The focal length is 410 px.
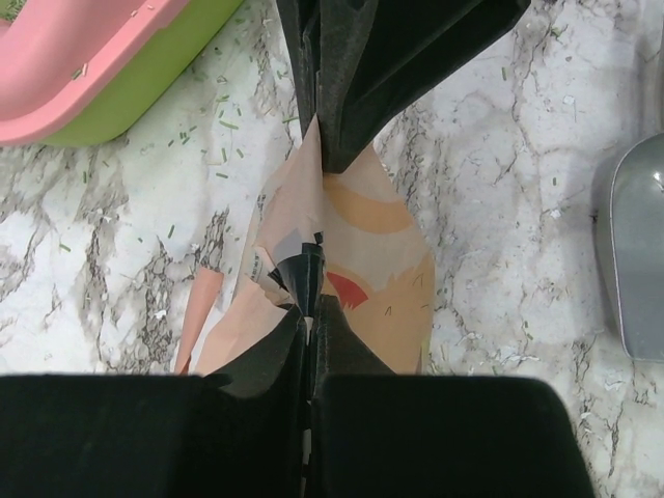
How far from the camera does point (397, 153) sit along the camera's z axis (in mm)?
293

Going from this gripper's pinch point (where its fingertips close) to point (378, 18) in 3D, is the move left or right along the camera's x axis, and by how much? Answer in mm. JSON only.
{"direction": "right", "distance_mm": 18}

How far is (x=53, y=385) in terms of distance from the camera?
3.3 cm

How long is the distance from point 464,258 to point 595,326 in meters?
0.095

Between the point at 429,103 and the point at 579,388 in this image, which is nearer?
the point at 579,388

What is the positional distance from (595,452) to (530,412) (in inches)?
11.65

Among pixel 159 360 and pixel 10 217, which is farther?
pixel 10 217

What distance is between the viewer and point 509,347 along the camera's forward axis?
0.271m

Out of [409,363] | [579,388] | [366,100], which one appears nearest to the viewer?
[366,100]

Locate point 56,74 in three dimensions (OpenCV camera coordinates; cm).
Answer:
(-15.7, -10.2, 22.7)

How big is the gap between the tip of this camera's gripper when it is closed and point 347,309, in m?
0.021

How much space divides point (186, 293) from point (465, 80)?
256 millimetres

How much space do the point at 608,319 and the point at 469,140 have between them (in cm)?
15.2

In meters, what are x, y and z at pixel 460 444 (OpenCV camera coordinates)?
(0.009, 0.014, 0.030)

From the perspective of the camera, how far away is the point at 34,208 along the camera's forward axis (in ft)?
1.046

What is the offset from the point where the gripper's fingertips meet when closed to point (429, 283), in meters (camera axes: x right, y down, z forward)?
(0.053, -0.004, 0.053)

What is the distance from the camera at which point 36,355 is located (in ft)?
1.000

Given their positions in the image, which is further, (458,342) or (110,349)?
(110,349)

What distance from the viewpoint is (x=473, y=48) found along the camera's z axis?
121mm

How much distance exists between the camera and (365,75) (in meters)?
0.115

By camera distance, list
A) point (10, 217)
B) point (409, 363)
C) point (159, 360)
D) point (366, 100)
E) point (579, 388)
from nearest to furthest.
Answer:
1. point (366, 100)
2. point (409, 363)
3. point (579, 388)
4. point (159, 360)
5. point (10, 217)

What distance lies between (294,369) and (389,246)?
0.101 metres

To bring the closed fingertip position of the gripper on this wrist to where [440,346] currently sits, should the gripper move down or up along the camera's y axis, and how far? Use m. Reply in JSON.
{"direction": "down", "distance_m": 0.044}

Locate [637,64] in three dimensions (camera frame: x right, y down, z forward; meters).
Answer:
(0.212, -0.133, 0.283)

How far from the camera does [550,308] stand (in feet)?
0.889

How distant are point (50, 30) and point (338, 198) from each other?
0.193 meters

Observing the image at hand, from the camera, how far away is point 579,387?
26.4cm
